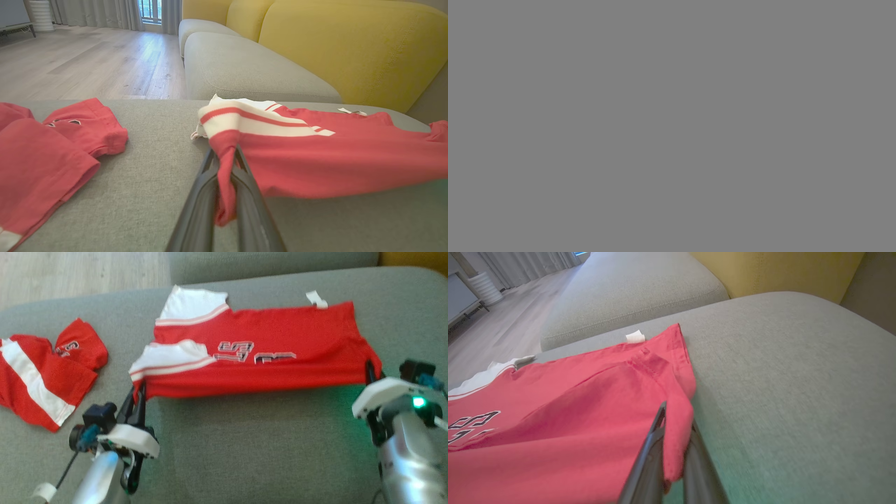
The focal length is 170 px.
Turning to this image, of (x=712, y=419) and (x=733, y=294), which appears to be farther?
(x=733, y=294)

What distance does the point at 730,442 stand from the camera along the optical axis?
14.1 centimetres

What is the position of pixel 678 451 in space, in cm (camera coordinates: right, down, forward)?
(0.2, 2.4, 7.1)

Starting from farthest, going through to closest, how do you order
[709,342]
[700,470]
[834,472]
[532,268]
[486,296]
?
[532,268] → [486,296] → [709,342] → [834,472] → [700,470]

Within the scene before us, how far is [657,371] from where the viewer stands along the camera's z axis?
187mm

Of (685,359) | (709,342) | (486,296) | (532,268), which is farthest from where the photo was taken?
(532,268)

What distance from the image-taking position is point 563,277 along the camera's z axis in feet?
7.705

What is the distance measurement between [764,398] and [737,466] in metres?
0.072

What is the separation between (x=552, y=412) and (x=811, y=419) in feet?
0.799

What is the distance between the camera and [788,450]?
0.429ft

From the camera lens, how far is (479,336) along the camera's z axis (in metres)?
1.548

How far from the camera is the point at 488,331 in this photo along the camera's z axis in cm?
158.2

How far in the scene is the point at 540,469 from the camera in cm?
14.1

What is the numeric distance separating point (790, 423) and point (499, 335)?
2.147 m

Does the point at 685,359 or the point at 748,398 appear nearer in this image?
the point at 748,398

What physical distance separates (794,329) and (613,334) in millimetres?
287

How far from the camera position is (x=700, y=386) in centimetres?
18.1

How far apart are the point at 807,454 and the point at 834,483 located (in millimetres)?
23

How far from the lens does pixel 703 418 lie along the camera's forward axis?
6.21 inches

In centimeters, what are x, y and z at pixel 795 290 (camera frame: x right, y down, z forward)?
(30.5, -25.2, 41.6)

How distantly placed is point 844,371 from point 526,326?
2.009 m

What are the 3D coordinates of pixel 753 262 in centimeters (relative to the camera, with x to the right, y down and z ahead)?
(18.6, -29.7, 38.7)

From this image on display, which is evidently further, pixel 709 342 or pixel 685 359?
pixel 709 342
